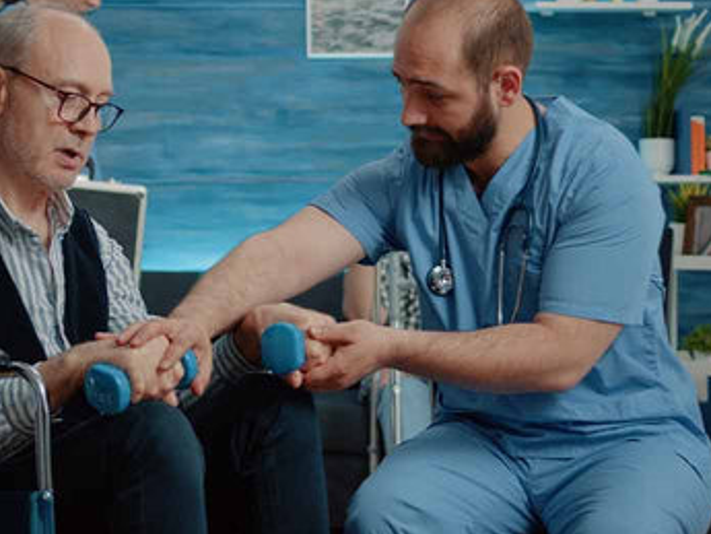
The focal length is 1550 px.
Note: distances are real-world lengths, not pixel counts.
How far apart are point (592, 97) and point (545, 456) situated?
3347 mm

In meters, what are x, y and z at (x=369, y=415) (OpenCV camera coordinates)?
(0.04, 0.42, 4.39)

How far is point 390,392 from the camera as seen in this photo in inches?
158

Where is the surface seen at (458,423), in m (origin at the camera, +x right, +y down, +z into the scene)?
(0.14, 0.22, 2.17)

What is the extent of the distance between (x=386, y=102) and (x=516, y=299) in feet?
10.3

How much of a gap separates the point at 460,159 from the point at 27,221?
60 cm

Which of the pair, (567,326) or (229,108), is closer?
(567,326)

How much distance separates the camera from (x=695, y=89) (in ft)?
17.4

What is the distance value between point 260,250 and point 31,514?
2.04 feet

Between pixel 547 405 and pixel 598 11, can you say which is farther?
pixel 598 11

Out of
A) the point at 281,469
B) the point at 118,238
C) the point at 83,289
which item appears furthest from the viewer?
the point at 118,238

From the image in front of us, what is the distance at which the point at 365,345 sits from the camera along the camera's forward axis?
6.20 feet

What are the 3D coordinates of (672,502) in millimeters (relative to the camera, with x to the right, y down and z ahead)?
(388, 289, 1936)

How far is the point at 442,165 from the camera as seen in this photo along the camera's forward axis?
2164 mm

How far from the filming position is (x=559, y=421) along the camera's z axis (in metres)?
2.06

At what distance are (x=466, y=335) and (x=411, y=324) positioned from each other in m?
2.23

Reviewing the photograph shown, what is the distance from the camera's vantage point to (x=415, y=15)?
2.10 m

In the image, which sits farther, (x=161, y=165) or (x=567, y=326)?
(x=161, y=165)

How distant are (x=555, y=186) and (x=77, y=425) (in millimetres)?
729

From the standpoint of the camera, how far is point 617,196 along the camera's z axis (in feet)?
6.81

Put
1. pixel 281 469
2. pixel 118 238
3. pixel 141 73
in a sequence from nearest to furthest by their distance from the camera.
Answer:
1. pixel 281 469
2. pixel 118 238
3. pixel 141 73

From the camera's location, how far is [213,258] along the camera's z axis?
521 centimetres

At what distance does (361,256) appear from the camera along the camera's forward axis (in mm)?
2260
